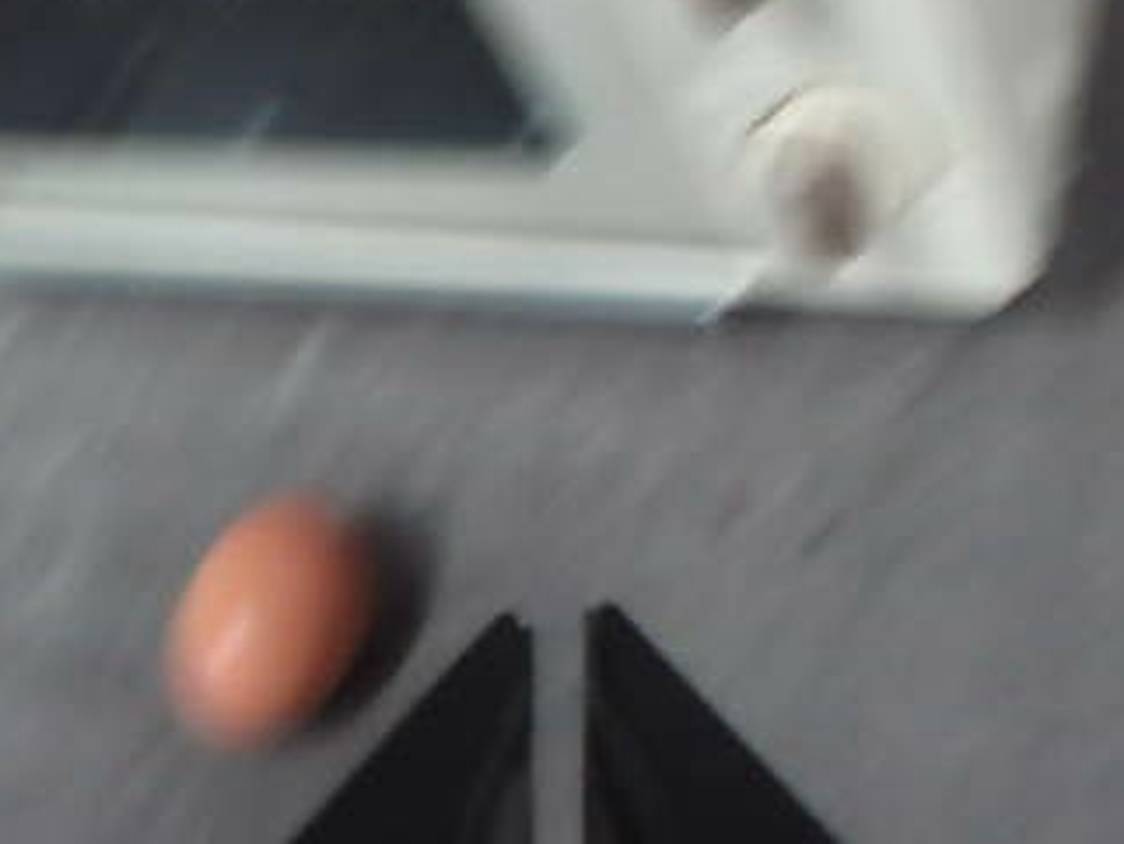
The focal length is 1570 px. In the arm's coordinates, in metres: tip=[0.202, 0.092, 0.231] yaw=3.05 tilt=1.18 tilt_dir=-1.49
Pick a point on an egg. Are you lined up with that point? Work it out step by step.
Egg: pixel (267, 621)
Spot straight below the gripper: below the picture
Gap right in the picture ~ -0.139 m
Gap up in the picture ~ 0.131 m
Picture right, in the arm's axes = (cos(yaw), sin(yaw)) = (cos(3.05), sin(3.05)) = (-0.996, 0.091)
Picture up, in the arm's axes = (-sin(yaw), cos(yaw)) = (-0.091, -0.996)
Move = gap right * picture right + gap up * picture up = -0.139 * (-0.996, 0.091) + 0.131 * (-0.091, -0.996) = (0.127, -0.143) m
Target = tip + move = (0.202, 0.092) + (0.127, -0.143) = (0.329, -0.051) m
Length of the move = sqrt(0.127**2 + (-0.143)**2) = 0.191 m
Lined up (within 0.02 m)? 0.191 >= 0.02, so no
